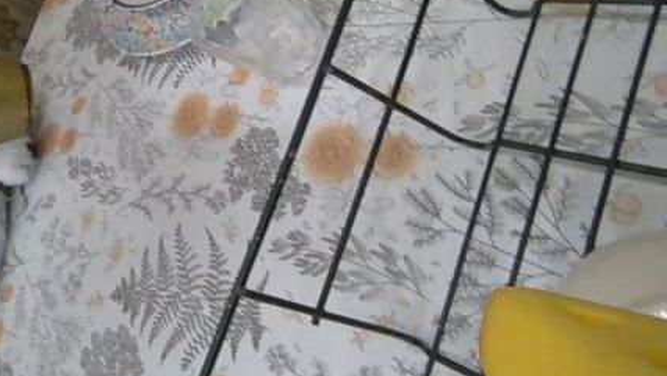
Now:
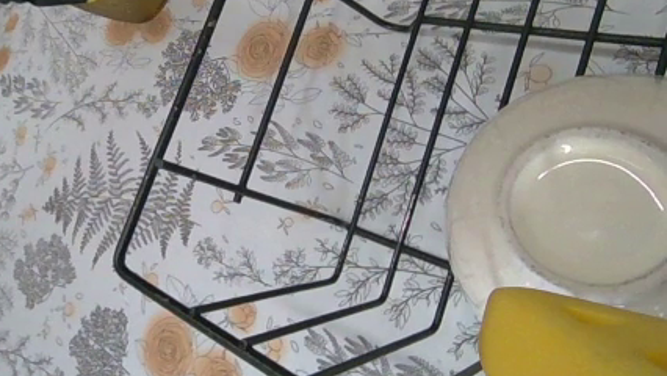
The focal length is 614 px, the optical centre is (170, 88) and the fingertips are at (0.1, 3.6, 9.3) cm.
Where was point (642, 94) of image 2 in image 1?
out of view
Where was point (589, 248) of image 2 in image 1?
out of view
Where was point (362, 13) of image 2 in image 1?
[437, 130]
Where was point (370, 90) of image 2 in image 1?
[445, 205]
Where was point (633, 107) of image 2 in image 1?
out of view
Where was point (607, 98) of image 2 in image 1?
out of view
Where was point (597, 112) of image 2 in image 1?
out of view
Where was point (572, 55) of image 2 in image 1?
[661, 188]
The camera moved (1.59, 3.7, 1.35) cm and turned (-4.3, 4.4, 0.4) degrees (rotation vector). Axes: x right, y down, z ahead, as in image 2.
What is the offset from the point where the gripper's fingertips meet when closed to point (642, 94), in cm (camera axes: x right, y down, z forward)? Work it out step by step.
Match in image 1: out of view, so can't triangulate
Depth by eye: about 18.8 cm
Right of the camera: about 14.7 cm
Down from the camera: about 0.2 cm
Offset = (right, down, depth) - fingertips = (14.7, 0.2, 18.8) - (0.1, 3.6, 9.3) = (14.6, -3.4, 9.5) cm
Is that point where the fingertips would close? no
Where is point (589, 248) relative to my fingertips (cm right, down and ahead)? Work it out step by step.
Match in image 1: out of view, so can't triangulate
Depth by eye: about 17.1 cm
Right of the camera: about 11.9 cm
Down from the camera: about 4.5 cm
Offset = (right, down, depth) - fingertips = (11.9, 4.5, 17.1) - (0.1, 3.6, 9.3) = (11.8, 0.9, 7.8) cm
Is that point where the fingertips would close? no
